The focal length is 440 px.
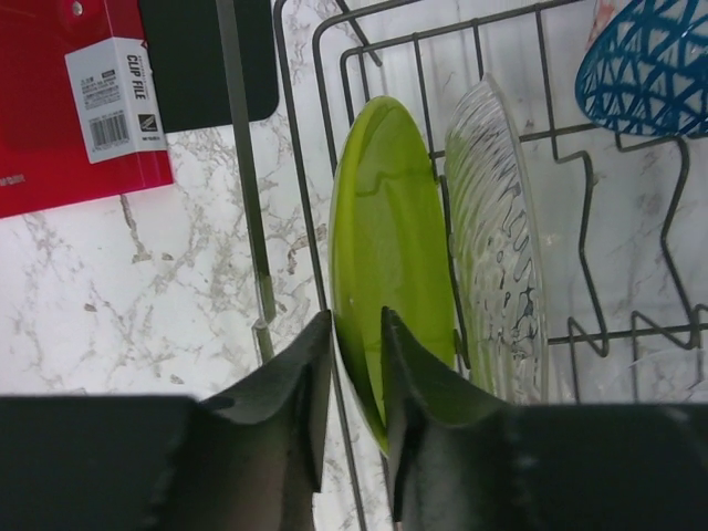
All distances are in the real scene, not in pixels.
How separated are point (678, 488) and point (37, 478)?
0.149 feet

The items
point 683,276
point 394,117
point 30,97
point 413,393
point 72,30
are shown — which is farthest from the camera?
point 30,97

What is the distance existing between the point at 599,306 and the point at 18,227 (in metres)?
0.405

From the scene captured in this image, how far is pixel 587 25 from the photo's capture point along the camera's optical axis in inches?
8.90

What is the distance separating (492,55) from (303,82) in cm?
11.0

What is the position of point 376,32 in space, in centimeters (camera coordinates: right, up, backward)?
(0.9, 13.6, -25.0)

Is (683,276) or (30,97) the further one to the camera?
(30,97)

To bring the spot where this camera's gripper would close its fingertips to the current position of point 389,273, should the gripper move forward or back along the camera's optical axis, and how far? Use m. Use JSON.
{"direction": "forward", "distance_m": 0.036}

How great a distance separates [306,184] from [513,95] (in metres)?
0.130

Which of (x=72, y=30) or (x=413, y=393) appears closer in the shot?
(x=413, y=393)

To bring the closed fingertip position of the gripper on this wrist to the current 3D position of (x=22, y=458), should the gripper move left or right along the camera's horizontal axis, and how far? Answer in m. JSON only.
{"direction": "left", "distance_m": 0.023}

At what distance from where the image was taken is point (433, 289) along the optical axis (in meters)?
0.216

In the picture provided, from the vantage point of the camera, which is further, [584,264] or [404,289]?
[584,264]

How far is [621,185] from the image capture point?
0.234 m

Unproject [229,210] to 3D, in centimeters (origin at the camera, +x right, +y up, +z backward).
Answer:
(-8.6, 3.7, -28.5)

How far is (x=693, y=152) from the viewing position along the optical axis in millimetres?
225

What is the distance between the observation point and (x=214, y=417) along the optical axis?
0.037 metres

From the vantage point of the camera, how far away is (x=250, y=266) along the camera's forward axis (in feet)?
0.946

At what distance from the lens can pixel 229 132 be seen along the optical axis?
27.7 cm

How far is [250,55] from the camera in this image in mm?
265

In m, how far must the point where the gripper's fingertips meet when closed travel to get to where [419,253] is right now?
0.071

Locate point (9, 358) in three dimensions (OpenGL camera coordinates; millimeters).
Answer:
(-282, -74, -345)

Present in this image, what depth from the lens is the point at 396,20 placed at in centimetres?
24.6

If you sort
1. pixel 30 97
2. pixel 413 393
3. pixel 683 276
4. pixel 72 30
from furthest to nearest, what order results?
pixel 30 97 → pixel 72 30 → pixel 683 276 → pixel 413 393

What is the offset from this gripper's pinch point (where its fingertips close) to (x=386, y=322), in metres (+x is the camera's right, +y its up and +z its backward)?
(0.010, 0.002, 0.019)

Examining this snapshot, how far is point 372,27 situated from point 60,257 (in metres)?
0.274

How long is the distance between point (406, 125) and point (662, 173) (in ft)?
0.478
